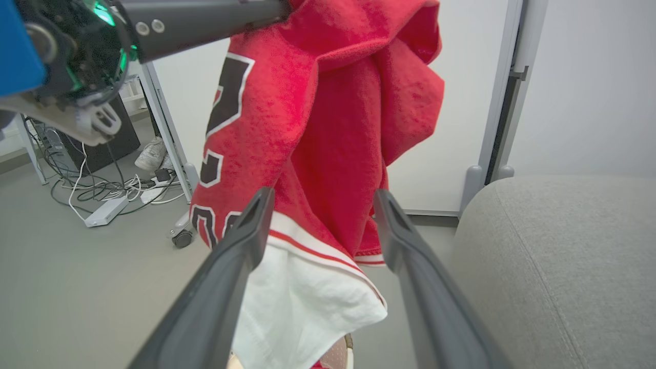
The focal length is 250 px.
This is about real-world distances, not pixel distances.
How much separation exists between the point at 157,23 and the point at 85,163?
2.016 meters

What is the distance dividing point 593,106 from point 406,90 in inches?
28.74

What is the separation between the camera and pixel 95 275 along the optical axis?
0.788 m

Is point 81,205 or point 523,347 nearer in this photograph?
point 523,347

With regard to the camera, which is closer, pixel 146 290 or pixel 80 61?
pixel 80 61

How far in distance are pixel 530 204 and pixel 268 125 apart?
0.415 metres

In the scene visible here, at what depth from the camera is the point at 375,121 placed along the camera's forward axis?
145 mm

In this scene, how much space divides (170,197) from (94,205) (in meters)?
0.400

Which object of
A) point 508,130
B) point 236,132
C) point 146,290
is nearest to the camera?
point 236,132

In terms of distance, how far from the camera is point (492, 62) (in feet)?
1.863

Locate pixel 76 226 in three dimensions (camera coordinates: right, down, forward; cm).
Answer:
(-109.0, 18.9, 104.9)

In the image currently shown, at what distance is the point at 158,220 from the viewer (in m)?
1.034

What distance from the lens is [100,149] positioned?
1.620m

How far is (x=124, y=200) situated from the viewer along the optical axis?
117.9 cm

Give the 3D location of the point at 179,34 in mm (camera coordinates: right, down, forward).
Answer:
(-61, -62, 102)

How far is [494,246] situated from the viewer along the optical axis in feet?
1.146

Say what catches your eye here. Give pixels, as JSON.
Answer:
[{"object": "jersey", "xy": [318, 102]}]

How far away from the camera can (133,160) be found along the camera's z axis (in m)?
1.719
